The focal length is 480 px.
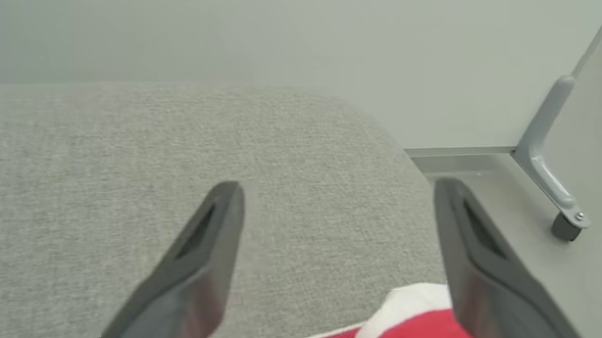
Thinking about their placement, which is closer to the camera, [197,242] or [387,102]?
[197,242]

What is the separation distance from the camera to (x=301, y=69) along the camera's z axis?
0.679 meters

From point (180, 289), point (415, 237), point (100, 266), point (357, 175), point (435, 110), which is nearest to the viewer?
point (180, 289)

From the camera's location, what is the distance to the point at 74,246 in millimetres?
217

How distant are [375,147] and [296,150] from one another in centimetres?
6.4

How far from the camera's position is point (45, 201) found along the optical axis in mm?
233

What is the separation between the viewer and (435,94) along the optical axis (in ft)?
2.610

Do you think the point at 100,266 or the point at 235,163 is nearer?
the point at 100,266

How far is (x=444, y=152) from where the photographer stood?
35.88 inches

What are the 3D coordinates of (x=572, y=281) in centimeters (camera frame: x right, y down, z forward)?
(49.0, 20.4, 85.5)

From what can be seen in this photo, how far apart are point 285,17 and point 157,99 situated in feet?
1.099

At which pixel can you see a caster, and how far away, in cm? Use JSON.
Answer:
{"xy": [562, 222], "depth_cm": 93.0}

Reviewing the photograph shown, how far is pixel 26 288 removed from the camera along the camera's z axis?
0.648 ft

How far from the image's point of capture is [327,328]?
0.215 metres

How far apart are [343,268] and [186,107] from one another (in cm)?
15.6

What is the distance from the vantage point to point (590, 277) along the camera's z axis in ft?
2.859

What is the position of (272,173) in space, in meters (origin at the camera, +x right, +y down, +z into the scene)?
(-0.016, 0.003, 0.287)

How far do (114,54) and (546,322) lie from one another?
1.961 feet
